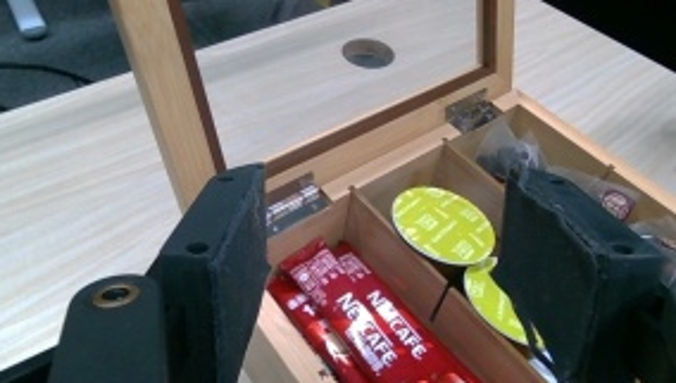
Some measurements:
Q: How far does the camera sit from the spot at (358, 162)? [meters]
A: 0.276
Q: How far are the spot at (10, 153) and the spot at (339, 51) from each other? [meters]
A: 0.256
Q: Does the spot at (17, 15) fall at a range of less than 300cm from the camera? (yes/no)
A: Yes.
